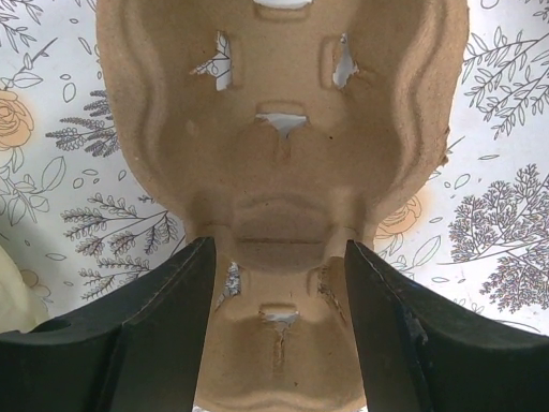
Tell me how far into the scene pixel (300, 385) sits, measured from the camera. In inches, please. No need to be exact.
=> 8 in.
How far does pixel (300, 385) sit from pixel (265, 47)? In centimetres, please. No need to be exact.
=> Roughly 15 cm.
